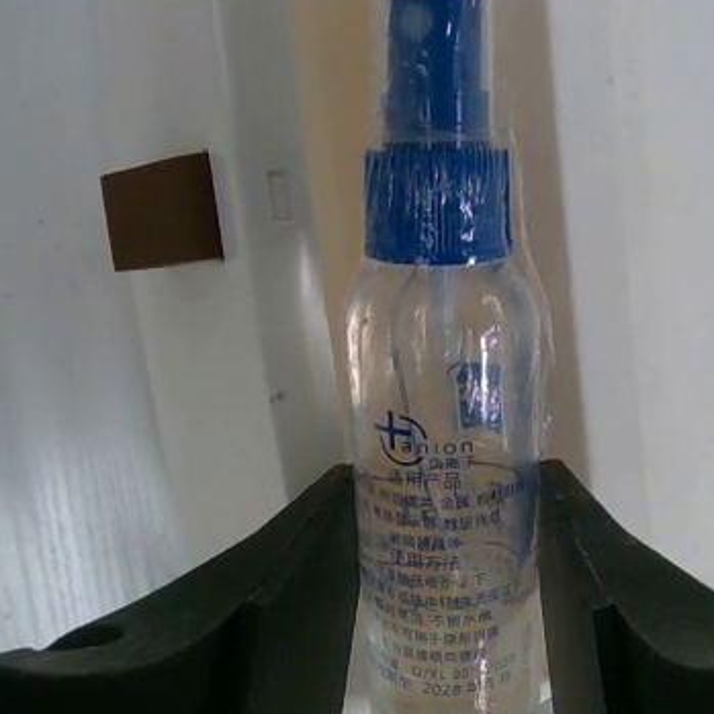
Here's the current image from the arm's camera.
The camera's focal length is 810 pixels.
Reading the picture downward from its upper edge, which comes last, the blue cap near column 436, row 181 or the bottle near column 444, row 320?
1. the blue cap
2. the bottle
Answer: 2
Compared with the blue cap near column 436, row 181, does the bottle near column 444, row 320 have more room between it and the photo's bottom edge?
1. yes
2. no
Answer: 2
